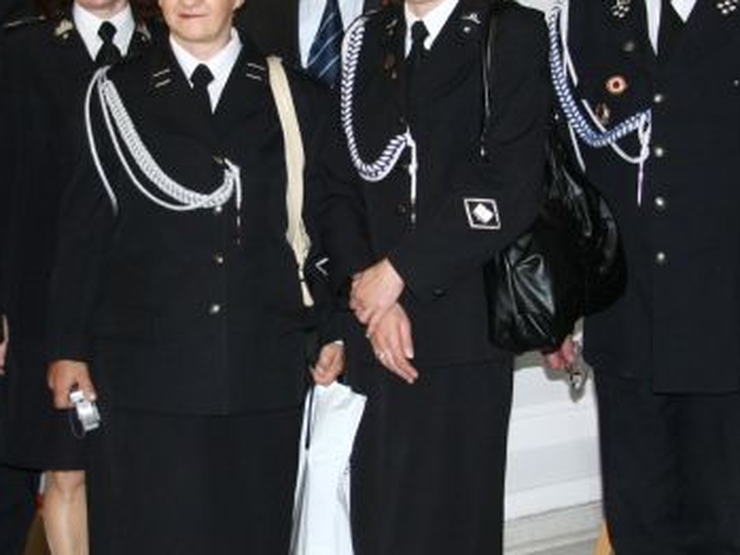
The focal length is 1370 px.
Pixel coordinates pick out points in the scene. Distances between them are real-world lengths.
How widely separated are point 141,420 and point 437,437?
1.88ft

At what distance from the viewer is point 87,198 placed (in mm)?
2634

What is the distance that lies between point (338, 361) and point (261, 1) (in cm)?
101

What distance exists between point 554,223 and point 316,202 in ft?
1.51

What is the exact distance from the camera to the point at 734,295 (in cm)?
259

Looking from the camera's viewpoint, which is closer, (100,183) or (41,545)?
(100,183)

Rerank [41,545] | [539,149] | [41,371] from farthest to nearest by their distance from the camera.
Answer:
[41,545] > [41,371] > [539,149]

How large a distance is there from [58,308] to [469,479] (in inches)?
33.9

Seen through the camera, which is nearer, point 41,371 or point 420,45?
point 420,45

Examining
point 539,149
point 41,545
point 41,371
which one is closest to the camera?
point 539,149

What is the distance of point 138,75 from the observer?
8.64 ft

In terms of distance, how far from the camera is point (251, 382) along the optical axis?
8.52 feet

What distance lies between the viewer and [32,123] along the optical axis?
291cm

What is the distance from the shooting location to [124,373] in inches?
102

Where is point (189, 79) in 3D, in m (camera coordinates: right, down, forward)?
(-0.35, -0.38, 2.61)

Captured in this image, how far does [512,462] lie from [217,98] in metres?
1.87

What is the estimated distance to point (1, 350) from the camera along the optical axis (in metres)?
3.04

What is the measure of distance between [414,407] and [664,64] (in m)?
0.81

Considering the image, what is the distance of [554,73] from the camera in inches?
108

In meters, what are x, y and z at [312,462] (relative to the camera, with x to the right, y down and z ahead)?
(-0.11, 0.36, 2.67)

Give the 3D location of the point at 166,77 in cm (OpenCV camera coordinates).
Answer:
(-39, -39, 261)

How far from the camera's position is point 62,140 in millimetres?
2910

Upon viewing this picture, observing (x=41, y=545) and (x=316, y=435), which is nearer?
(x=316, y=435)
